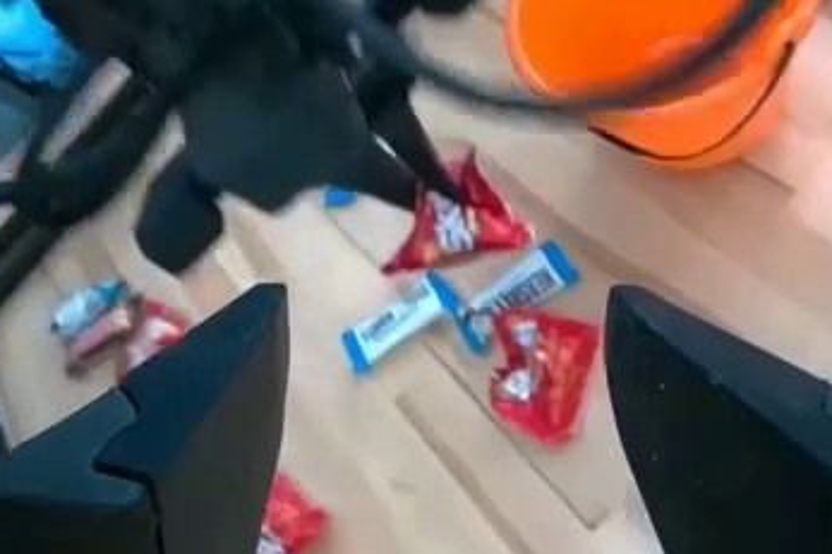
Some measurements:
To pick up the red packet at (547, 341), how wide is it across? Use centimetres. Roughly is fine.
Just about 5 cm.

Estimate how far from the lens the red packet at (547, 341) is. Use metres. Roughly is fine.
Its depth is about 0.49 m.

